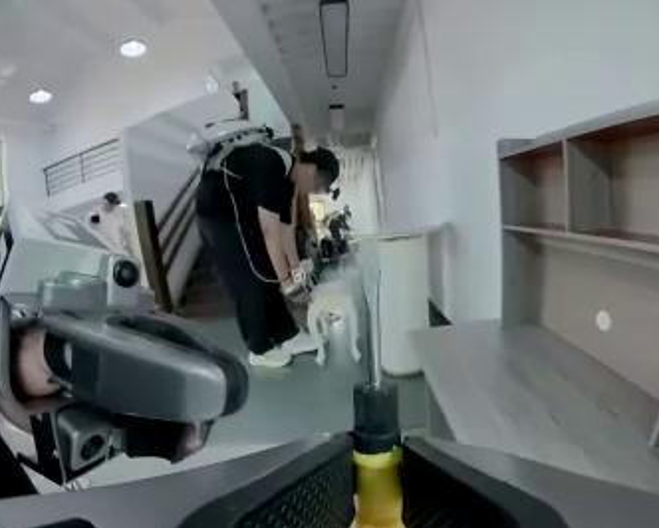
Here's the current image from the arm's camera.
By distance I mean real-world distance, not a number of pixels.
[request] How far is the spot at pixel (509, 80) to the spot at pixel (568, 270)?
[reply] Roughly 0.706 metres in a straight line.
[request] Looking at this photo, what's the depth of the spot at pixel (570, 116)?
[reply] Depth: 0.597 metres.
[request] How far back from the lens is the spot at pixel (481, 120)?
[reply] Roughly 1.132 metres from the viewpoint.
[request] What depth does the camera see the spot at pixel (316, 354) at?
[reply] I'd estimate 1.891 metres.
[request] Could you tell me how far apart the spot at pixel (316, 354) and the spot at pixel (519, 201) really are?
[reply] Roughly 1.501 metres in a straight line.
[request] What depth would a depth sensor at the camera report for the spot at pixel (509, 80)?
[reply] Roughly 0.858 metres.
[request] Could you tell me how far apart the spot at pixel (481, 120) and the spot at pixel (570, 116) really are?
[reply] 0.582 metres or so.
